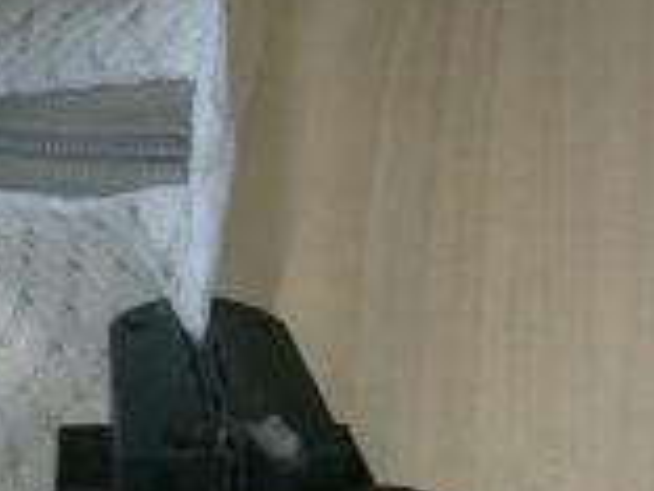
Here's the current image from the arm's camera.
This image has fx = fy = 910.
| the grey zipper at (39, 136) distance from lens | 12.8 centimeters |
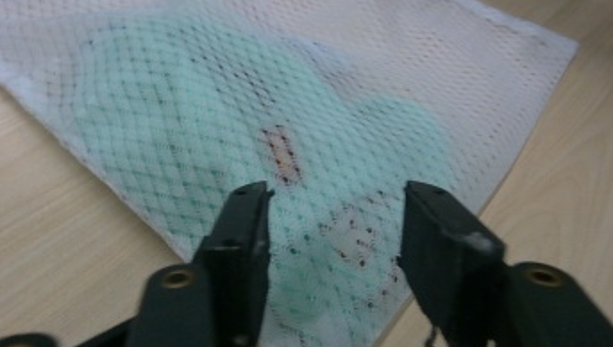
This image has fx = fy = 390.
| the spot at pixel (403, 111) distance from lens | 22.1 centimeters |
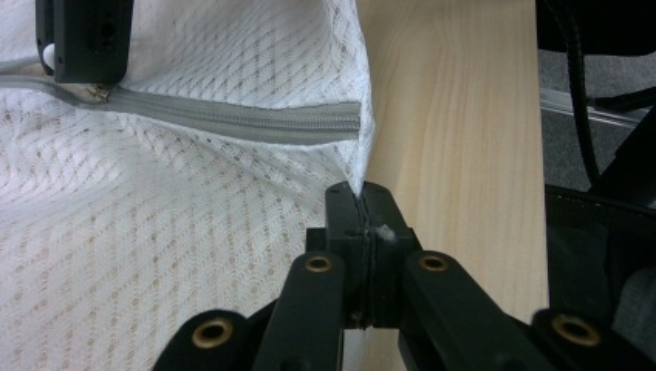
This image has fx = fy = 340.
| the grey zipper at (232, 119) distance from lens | 15.1 centimeters |
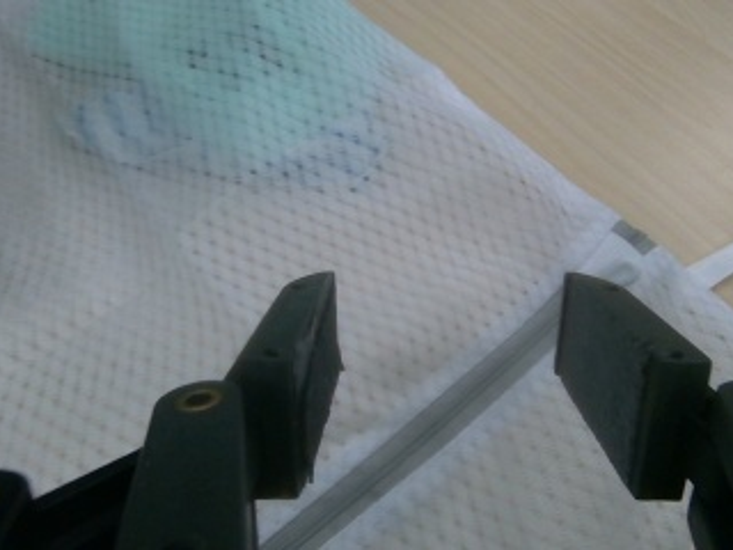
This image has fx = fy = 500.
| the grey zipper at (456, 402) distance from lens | 17.5 centimeters |
